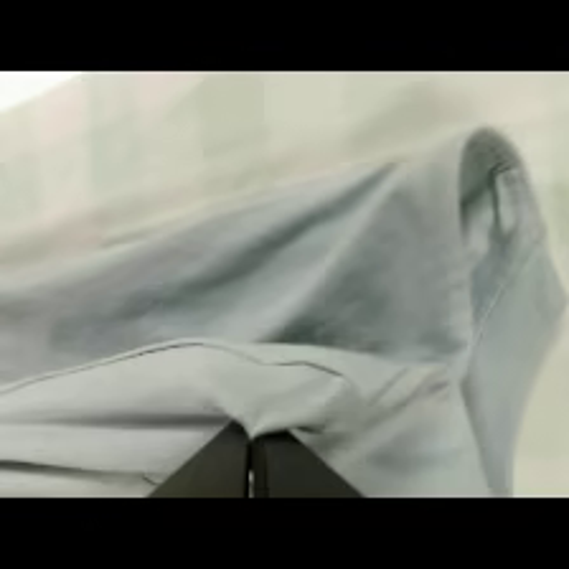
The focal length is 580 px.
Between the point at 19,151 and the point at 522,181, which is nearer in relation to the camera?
the point at 522,181

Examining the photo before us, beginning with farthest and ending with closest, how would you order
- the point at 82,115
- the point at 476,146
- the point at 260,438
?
1. the point at 82,115
2. the point at 476,146
3. the point at 260,438

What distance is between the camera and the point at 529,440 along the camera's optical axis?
0.782ft

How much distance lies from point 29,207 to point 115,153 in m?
0.07

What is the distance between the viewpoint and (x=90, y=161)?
33.9 centimetres

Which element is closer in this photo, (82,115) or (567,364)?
(567,364)

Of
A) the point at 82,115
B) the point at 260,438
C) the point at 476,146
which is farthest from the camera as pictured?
the point at 82,115

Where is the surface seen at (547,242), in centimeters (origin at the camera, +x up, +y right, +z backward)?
(2.9, 11.9, -23.1)

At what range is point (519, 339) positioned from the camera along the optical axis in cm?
23.7

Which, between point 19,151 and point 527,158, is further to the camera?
point 19,151

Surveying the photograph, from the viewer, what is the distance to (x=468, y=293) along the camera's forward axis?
24.3 cm

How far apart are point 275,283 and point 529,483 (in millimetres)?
135

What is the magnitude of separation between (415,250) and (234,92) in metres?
0.12

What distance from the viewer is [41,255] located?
14.20 inches

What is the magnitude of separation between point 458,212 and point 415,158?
0.03m

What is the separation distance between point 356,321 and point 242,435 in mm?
99

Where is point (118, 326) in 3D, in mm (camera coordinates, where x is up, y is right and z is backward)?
(-6, -70, -314)

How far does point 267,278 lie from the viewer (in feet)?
0.88

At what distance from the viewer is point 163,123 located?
0.31 metres

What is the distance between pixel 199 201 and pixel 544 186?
16.1cm

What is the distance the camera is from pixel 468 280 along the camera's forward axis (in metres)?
0.24

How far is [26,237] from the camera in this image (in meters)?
0.37

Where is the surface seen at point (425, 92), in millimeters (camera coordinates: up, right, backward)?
(96, 76, -249)
